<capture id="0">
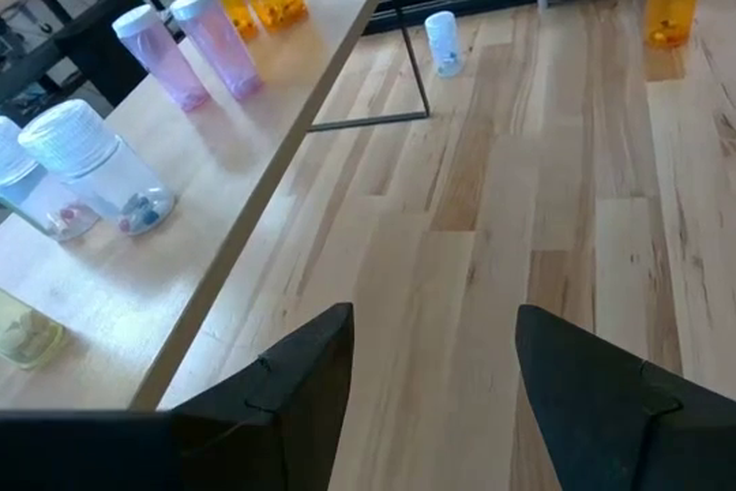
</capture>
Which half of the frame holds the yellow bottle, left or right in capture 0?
Right.
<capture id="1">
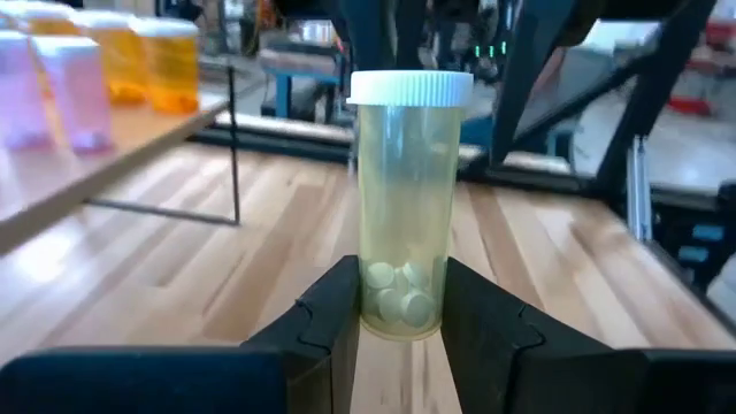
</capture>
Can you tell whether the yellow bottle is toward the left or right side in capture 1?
Left.
